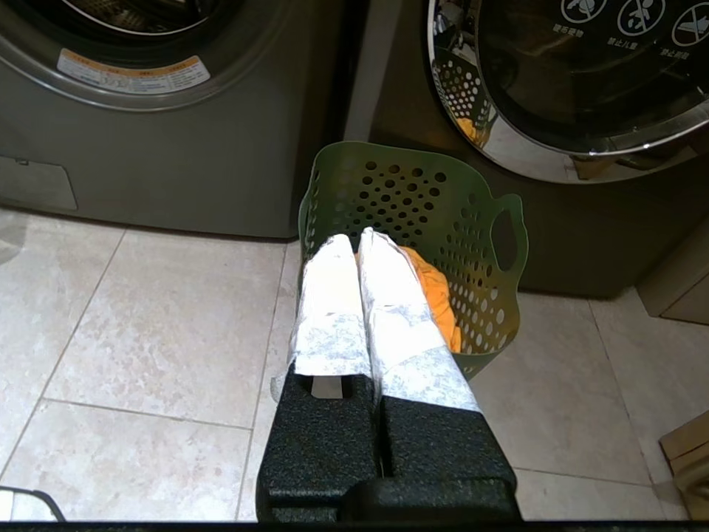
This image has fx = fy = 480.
1. How far back from the lens is the spot at pixel 581,382, in cm? A rough figure will do. Answer in JSON.
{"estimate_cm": 94}
2. What is the direct line distance between the spot at pixel 698,151 and the spot at pixel 668,155, in cm? A rough figure will do. Answer in JSON.
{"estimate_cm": 4}
3. What's the as-the-crow-flies distance from the spot at pixel 444,240 to the spot at pixel 581,382, in cm? A rough figure will do. Answer in JSON.
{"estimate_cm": 39}
4. Could you check which is nearer to the camera, the spot at pixel 658,324 or the spot at pixel 698,151? Answer in JSON.
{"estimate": "spot at pixel 698,151"}
5. How far does the spot at pixel 21,35 sit from the spot at pixel 437,117, in cm? A rough figure will do. Answer in JSON.
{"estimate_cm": 66}
6. Please tell me the depth of the spot at pixel 437,117 as seen from the camera. [cm] A rough figure will do. Answer in JSON.
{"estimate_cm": 76}
7. Give me the depth of the spot at pixel 21,35. [cm] A rough figure will do. Answer in JSON.
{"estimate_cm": 70}
8. distance camera the spot at pixel 444,240
[cm] A rough figure will do. Answer in JSON.
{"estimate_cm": 87}
